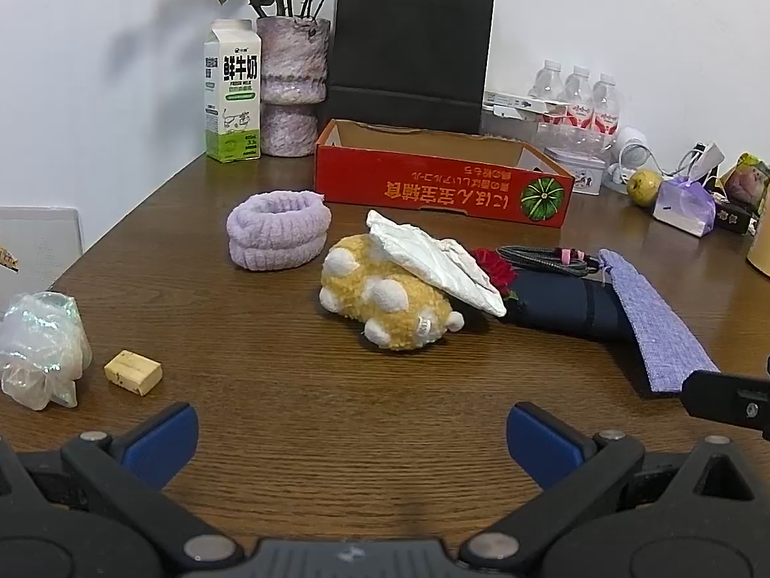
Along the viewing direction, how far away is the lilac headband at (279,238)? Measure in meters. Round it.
Approx. 0.39m
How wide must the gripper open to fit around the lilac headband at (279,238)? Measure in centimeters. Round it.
Approx. 9cm
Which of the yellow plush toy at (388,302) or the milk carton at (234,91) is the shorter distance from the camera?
The yellow plush toy
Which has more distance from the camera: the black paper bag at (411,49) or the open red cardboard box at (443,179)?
The black paper bag
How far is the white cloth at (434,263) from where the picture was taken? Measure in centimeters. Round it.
Approx. 31cm
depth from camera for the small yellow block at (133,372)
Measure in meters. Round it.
Approx. 0.26m
